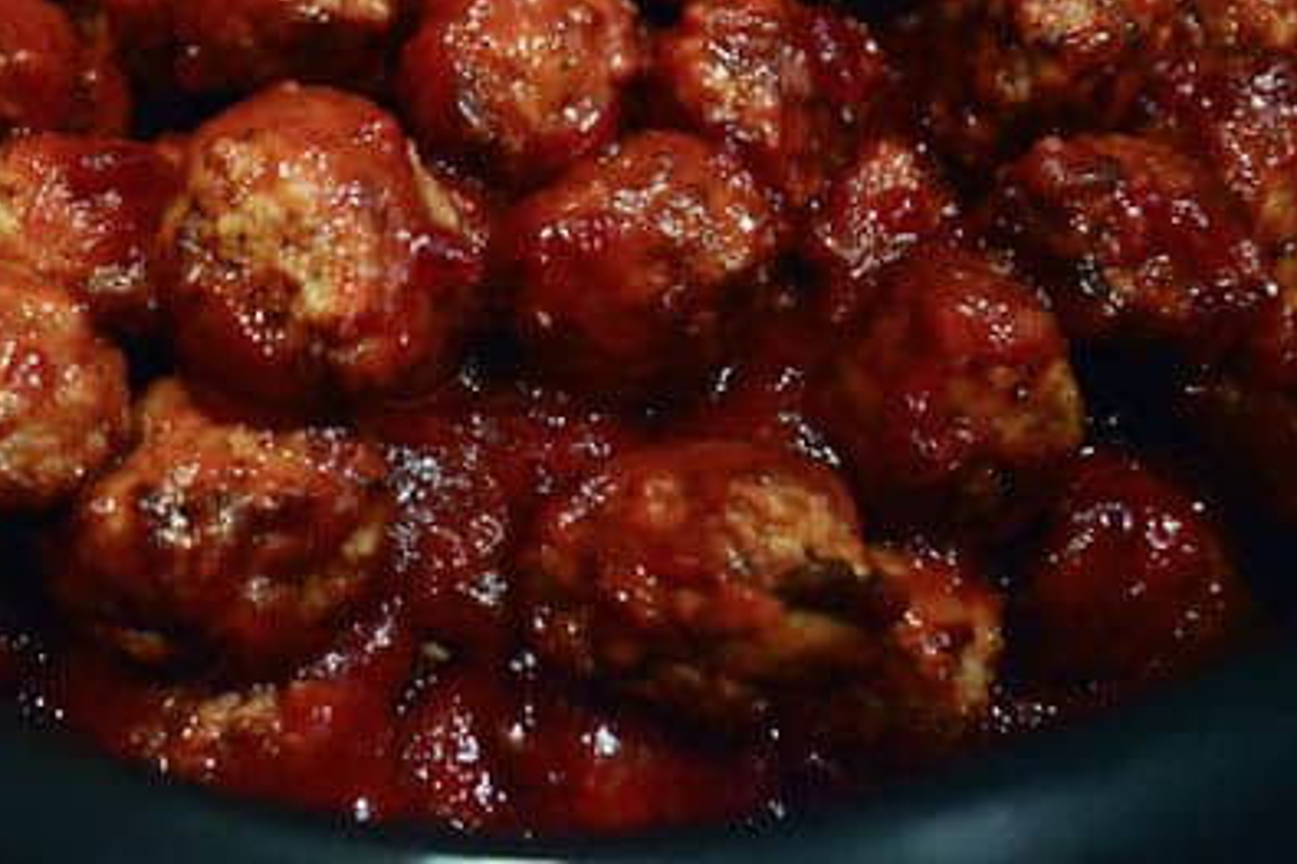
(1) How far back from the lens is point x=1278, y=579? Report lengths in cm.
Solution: 35.7 cm.
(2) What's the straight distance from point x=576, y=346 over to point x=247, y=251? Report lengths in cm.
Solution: 4.2 cm.
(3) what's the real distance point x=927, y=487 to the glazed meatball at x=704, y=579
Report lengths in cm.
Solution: 3.8 cm.
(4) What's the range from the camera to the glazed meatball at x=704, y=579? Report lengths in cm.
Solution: 31.5 cm.
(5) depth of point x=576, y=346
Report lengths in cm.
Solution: 34.8 cm.
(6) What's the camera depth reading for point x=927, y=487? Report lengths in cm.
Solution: 33.7 cm.
